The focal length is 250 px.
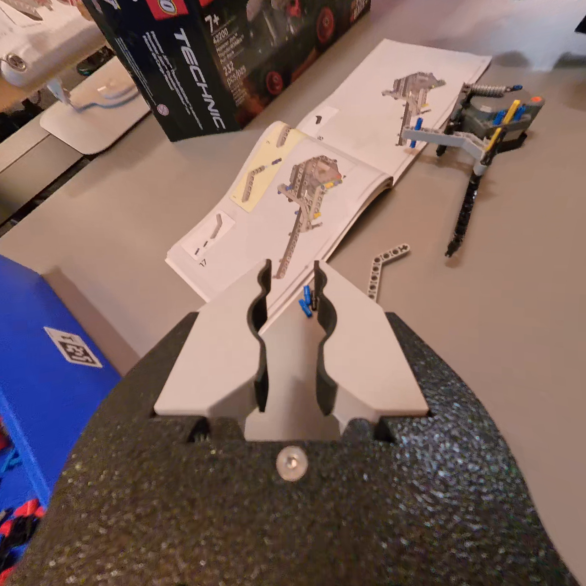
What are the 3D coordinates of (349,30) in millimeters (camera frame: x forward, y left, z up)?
(330, -74, 348)

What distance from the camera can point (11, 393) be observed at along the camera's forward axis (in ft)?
0.36

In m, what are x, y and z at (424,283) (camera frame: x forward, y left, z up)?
(0.196, -0.102, 0.008)

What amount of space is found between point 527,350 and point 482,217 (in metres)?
0.11

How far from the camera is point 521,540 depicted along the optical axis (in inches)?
1.74

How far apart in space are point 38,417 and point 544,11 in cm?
57.0

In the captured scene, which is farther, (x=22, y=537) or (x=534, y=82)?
(x=534, y=82)

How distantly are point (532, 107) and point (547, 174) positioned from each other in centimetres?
5.5

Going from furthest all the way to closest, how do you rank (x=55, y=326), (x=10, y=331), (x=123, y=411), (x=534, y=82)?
(x=534, y=82), (x=55, y=326), (x=10, y=331), (x=123, y=411)

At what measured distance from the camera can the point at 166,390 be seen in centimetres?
6.8

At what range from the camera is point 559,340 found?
0.17 meters

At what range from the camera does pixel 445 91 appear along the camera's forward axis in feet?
0.86

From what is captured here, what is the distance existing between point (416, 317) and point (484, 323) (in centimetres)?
4.5

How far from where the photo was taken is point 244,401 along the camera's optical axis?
7.0 cm

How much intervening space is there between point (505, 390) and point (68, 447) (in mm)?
240

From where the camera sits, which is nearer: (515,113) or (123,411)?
(123,411)

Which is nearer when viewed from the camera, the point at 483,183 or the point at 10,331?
the point at 10,331

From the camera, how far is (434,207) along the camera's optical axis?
0.22 metres

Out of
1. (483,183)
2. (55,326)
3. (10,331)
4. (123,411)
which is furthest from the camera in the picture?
(483,183)

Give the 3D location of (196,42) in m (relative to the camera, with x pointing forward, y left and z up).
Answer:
(0.219, 0.085, 0.220)

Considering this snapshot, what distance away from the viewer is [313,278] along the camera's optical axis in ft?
0.70

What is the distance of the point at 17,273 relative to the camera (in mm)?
222

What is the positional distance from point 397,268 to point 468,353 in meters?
0.08
